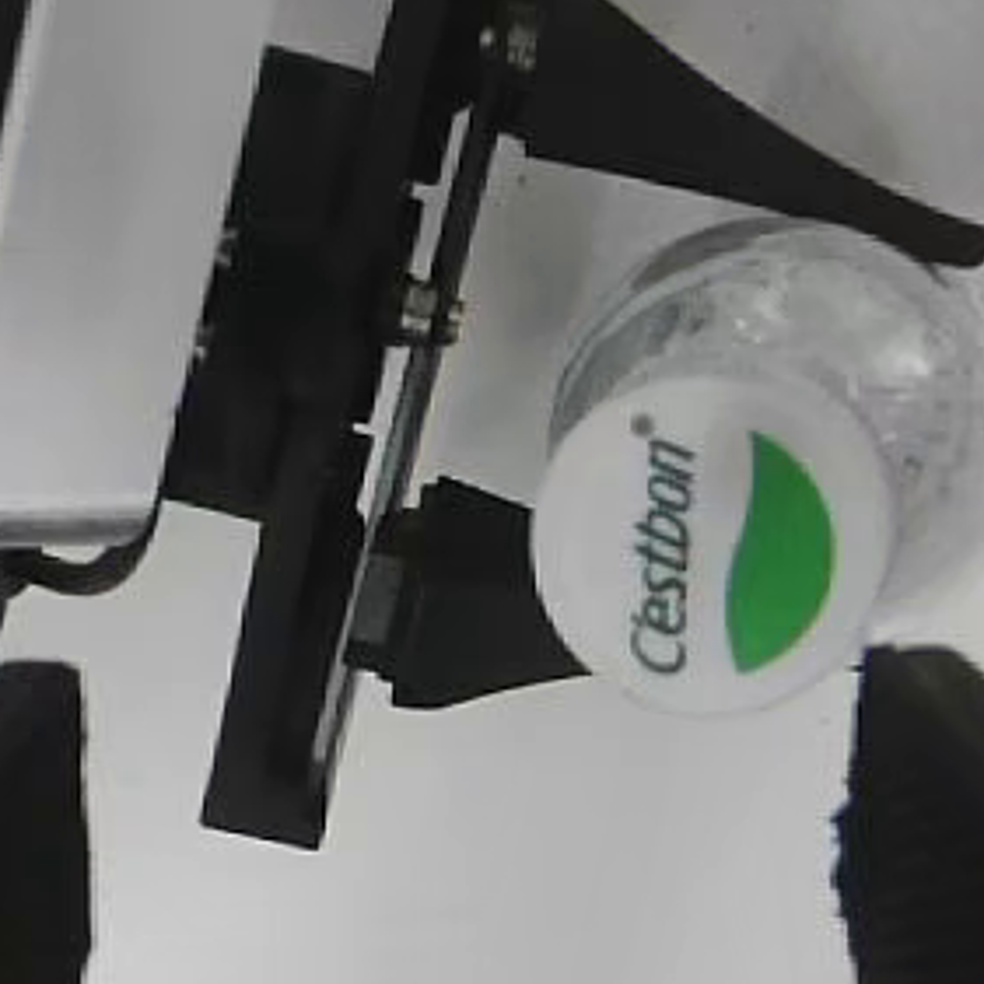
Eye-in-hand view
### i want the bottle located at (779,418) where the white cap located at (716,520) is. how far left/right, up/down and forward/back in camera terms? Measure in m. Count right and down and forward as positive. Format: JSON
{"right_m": -0.005, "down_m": 0.009, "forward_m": 0.001}

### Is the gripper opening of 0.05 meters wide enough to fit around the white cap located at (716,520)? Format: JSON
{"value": true}

